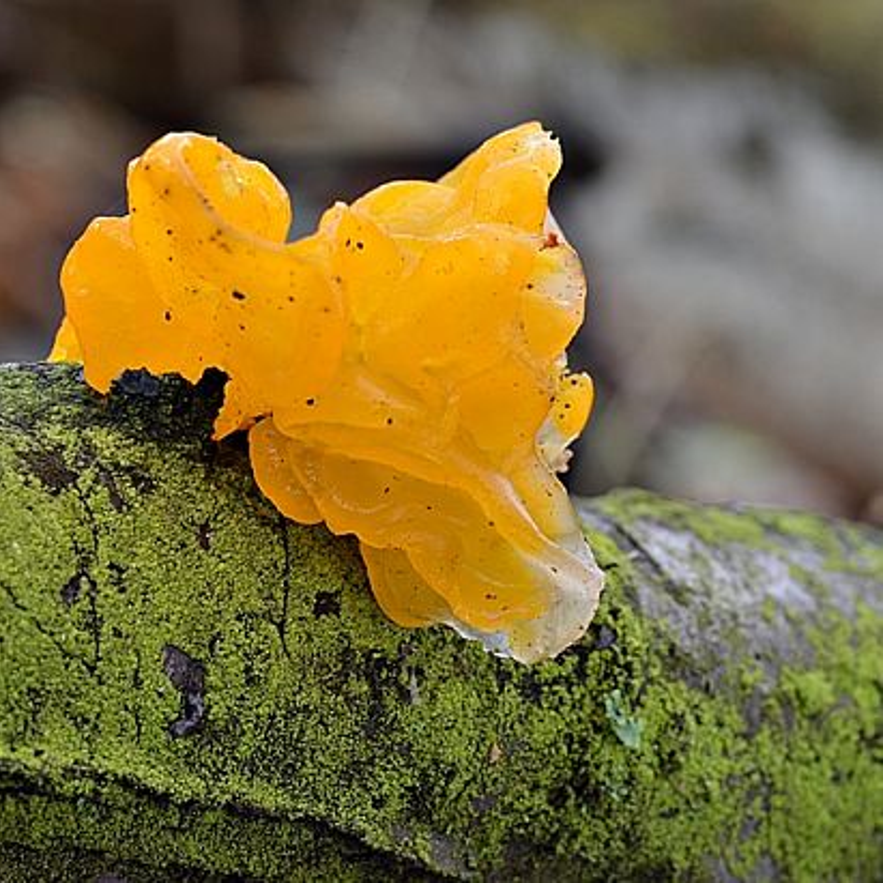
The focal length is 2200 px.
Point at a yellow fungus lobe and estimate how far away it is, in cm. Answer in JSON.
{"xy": [372, 364], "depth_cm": 14.0}
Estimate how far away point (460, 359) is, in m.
0.140
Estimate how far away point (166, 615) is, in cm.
14.0
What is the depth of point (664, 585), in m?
0.170
